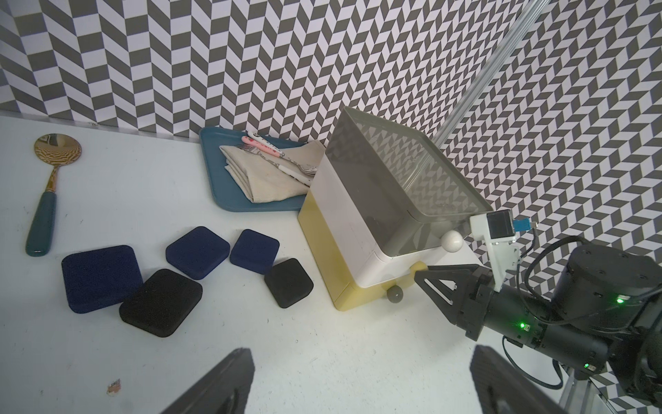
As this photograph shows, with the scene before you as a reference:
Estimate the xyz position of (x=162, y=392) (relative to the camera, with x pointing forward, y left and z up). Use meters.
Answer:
(0.230, 0.189, -0.158)

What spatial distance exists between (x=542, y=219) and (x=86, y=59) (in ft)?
3.167

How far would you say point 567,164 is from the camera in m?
0.584

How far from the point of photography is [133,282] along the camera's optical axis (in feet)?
0.867

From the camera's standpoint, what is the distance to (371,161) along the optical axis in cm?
28.4

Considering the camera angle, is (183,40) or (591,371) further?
(183,40)

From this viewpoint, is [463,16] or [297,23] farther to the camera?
[463,16]

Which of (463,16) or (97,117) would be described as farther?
(463,16)

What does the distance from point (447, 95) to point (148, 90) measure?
2.337 feet

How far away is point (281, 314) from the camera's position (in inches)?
13.03

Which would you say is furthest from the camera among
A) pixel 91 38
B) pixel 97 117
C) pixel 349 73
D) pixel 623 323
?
pixel 349 73

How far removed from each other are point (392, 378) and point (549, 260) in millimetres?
549

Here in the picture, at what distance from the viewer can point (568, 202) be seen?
1.938 feet

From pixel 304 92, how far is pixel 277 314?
41.6cm

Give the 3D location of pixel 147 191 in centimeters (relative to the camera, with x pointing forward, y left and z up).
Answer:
(35.5, 31.4, 4.5)

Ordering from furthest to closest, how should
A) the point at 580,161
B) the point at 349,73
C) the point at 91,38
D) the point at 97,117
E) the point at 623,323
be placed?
the point at 580,161 > the point at 349,73 > the point at 97,117 > the point at 91,38 > the point at 623,323

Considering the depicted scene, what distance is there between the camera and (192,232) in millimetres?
332

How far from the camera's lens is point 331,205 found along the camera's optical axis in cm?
35.3

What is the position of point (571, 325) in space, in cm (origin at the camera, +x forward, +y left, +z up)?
(24.9, -23.7, -10.3)

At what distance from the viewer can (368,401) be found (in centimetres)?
31.5

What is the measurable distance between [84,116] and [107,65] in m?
0.092

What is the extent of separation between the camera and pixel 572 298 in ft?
0.783

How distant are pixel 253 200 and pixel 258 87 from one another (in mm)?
213
